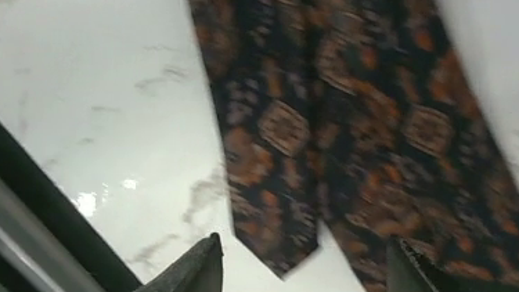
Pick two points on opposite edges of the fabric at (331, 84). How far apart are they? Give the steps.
Actual size ≈ 8.0 cm
Opposite edges: (221, 132), (446, 35)
Size in pixels = √((446 - 221)² + (132 - 35)²) = 245 px
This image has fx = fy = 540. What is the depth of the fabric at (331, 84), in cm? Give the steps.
Distance = focal length · actual size / size in pixels = 540 · 8.0 / 245 = 17.6 cm
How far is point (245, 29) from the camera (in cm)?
16.3
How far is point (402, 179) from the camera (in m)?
0.196
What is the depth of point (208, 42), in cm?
16.9
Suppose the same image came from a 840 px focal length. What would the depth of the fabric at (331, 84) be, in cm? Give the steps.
Distance = focal length · actual size / size in pixels = 840 · 8.0 / 245 = 27.4 cm
